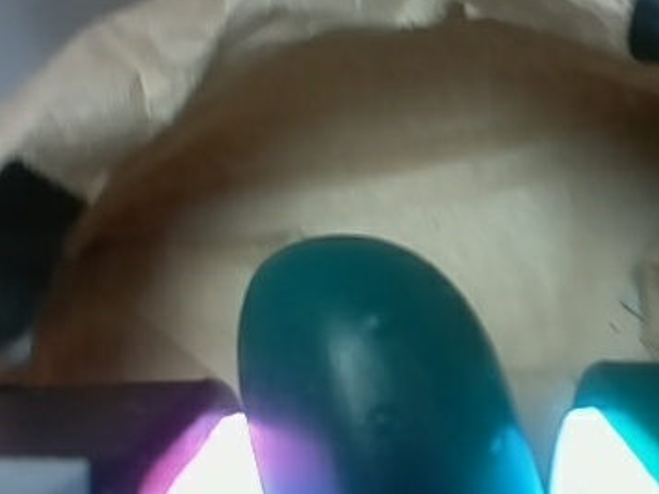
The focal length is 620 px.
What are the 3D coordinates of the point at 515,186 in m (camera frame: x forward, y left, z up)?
(0.201, -0.062, 0.020)

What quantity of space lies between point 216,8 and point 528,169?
121 millimetres

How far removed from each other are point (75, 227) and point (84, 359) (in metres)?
0.108

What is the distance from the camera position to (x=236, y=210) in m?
0.213

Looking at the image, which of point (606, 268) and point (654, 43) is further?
point (606, 268)

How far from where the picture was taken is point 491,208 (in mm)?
202

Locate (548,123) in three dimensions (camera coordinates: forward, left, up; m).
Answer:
(0.198, -0.073, 0.041)

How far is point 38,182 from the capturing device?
0.120 m

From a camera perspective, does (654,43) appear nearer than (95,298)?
Yes

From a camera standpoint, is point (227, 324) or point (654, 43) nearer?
point (654, 43)

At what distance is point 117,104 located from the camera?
0.391ft

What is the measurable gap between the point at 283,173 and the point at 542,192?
88 millimetres

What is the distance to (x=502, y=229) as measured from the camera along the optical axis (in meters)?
0.202

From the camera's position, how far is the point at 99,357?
22.0cm

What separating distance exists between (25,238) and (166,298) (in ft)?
0.321

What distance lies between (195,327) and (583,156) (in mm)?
143

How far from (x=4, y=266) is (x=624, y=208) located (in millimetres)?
176

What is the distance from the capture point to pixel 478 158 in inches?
7.99

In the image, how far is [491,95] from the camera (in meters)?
0.196

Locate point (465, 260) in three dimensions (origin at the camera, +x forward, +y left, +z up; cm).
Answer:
(20.3, -4.5, -0.5)

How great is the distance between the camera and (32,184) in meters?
0.119
